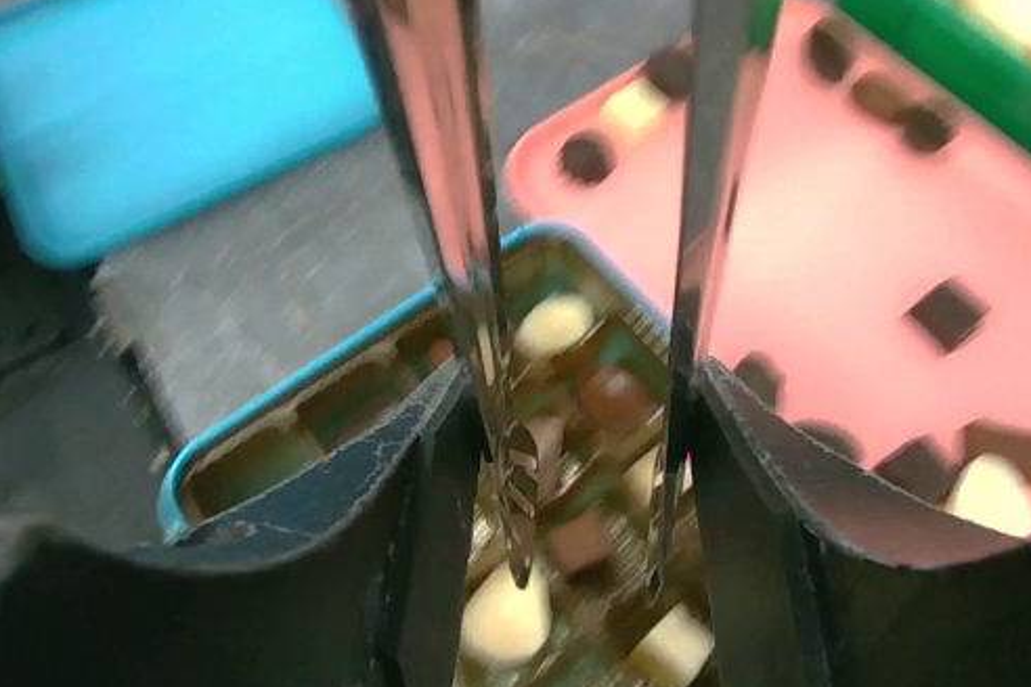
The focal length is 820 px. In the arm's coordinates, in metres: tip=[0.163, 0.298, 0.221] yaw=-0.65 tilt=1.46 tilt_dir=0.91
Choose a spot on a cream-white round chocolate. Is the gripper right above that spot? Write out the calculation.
Cream-white round chocolate: pixel (508, 621)
Where the gripper would land: (571, 594)
Error right in the image ≈ -0.023 m
Error up in the image ≈ -0.010 m
Image right, in the arm's axes = (cos(yaw), sin(yaw)) = (cos(-0.65), sin(-0.65)) = (0.796, -0.605)
Image up, in the arm's axes = (-sin(yaw), cos(yaw)) = (0.605, 0.796)
Move = error right * image right + error up * image up = -0.023 * (0.796, -0.605) + (-0.010) * (0.605, 0.796) = (-0.024, 0.006) m
New position = tip + move = (0.163, 0.298) + (-0.024, 0.006) = (0.139, 0.304) m
Distance to move = sqrt((-0.024)^2 + 0.006^2) = 0.025 m
Lined up (within 0.02 m)? 0.025 >= 0.02, so no
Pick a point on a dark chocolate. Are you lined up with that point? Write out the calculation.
Dark chocolate: pixel (946, 313)
Where the gripper would land: (571, 594)
Error right in the image ≈ 0.170 m
Error up in the image ≈ 0.120 m
Image right, in the arm's axes = (cos(yaw), sin(yaw)) = (cos(-0.65), sin(-0.65)) = (0.796, -0.605)
Image up, in the arm's axes = (-sin(yaw), cos(yaw)) = (0.605, 0.796)
Move = error right * image right + error up * image up = 0.170 * (0.796, -0.605) + 0.120 * (0.605, 0.796) = (0.208, -0.007) m
New position = tip + move = (0.163, 0.298) + (0.208, -0.007) = (0.371, 0.291) m
Distance to move = sqrt(0.208^2 + (-0.007)^2) = 0.208 m
Lined up (within 0.02 m)? 0.208 >= 0.02, so no
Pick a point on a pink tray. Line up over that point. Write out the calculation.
Pink tray: pixel (853, 223)
Where the gripper would land: (571, 594)
Error right in the image ≈ 0.140 m
Error up in the image ≈ 0.177 m
Image right, in the arm's axes = (cos(yaw), sin(yaw)) = (cos(-0.65), sin(-0.65)) = (0.796, -0.605)
Image up, in the arm's axes = (-sin(yaw), cos(yaw)) = (0.605, 0.796)
Move = error right * image right + error up * image up = 0.140 * (0.796, -0.605) + 0.177 * (0.605, 0.796) = (0.219, 0.056) m
New position = tip + move = (0.163, 0.298) + (0.219, 0.056) = (0.382, 0.354) m
Distance to move = sqrt(0.219^2 + 0.056^2) = 0.226 m
Lined up to begin with (within 0.02 m)? 0.226 >= 0.02, so no
